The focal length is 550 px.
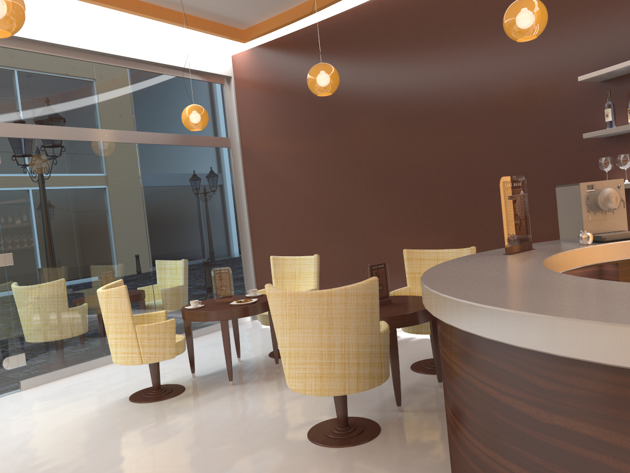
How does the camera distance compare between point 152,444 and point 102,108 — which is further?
point 102,108

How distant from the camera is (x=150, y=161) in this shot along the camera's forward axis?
6.70m

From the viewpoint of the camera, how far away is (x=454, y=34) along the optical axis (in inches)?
217

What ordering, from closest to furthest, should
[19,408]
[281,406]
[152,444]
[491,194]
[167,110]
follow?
1. [152,444]
2. [281,406]
3. [19,408]
4. [491,194]
5. [167,110]

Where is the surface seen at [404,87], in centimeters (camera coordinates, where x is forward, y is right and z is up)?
(604, 99, 165)

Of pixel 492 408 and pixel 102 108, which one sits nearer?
pixel 492 408

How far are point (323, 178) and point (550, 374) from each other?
18.5 feet

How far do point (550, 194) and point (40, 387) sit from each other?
5.22 m

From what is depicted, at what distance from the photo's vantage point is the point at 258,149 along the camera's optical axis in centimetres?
762

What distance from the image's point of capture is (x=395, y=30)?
6.05 meters

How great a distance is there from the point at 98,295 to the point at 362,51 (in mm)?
3999

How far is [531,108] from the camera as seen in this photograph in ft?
16.2

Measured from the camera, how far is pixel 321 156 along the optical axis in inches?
273

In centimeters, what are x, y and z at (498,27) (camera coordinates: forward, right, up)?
(513, 173, 196)

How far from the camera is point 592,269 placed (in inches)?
123

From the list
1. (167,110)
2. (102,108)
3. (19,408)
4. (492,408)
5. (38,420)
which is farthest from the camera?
(167,110)

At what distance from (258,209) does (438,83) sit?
3142 millimetres

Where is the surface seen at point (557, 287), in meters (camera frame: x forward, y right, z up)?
(1.77, 0.79, -0.16)

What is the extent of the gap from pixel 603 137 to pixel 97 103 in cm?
517

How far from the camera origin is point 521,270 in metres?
2.24

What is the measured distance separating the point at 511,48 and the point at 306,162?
9.59ft

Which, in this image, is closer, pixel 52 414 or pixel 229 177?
pixel 52 414

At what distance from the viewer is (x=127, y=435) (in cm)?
387
